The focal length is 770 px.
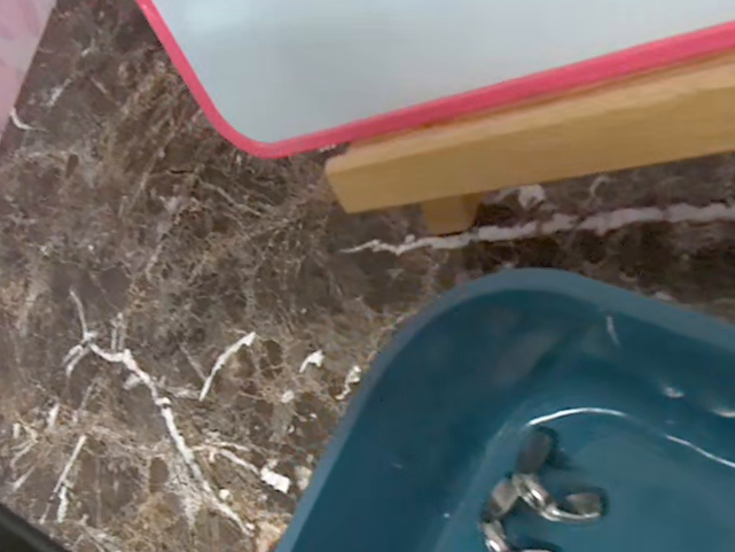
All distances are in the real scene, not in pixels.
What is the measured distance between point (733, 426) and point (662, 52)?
0.10 metres

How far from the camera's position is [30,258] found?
1.723ft

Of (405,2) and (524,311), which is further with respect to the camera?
(405,2)

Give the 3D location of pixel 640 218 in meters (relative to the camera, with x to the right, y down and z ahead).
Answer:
(0.089, -0.015, 0.272)

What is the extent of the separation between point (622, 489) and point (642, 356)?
4.8 cm

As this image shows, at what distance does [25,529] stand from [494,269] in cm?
21.2

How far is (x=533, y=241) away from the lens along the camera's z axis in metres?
0.29

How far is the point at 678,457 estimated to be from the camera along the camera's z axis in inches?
9.06

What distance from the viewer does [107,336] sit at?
17.21 inches

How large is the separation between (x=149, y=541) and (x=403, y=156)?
0.21 metres

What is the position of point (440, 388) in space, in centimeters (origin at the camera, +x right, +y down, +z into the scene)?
(2.2, 3.3, 23.8)

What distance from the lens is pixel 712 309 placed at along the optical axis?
0.25 metres

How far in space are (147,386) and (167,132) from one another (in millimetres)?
150

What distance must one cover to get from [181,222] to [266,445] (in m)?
0.15

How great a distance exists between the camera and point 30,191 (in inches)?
21.99

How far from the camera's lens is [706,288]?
0.25 meters

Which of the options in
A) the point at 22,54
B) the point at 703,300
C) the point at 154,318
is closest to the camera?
the point at 703,300

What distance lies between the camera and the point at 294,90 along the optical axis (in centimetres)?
29.0

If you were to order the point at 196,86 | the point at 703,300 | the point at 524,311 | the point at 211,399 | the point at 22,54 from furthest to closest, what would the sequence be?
the point at 22,54 → the point at 211,399 → the point at 196,86 → the point at 703,300 → the point at 524,311

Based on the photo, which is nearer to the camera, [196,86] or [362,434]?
[362,434]

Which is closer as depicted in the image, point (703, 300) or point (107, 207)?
point (703, 300)

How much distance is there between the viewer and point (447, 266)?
31.2cm

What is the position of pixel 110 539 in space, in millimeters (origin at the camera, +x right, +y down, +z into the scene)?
(-133, 126, 371)
